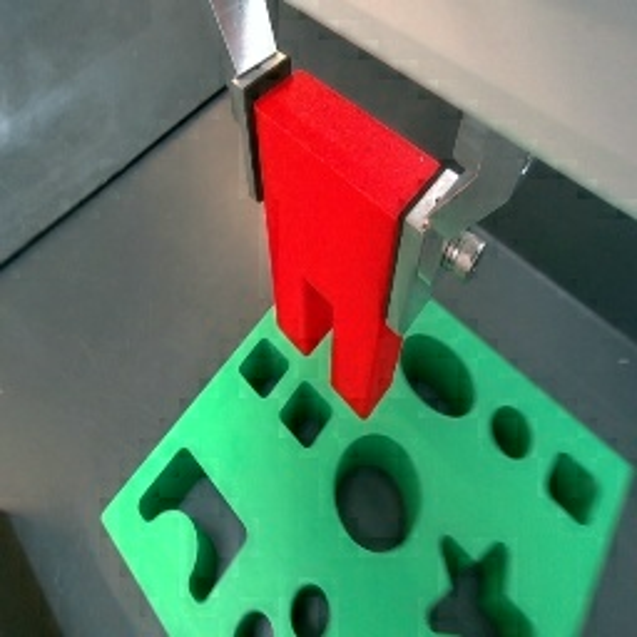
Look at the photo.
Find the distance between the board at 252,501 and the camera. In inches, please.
Somewhere near 9.0 in.
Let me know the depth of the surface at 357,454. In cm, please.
Looks like 26.1 cm.
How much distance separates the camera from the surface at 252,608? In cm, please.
The camera is 20.7 cm from the surface at 252,608.
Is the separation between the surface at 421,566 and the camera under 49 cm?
yes
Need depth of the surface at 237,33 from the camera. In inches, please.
It's roughly 5.0 in from the lens.
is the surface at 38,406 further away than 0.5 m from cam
no
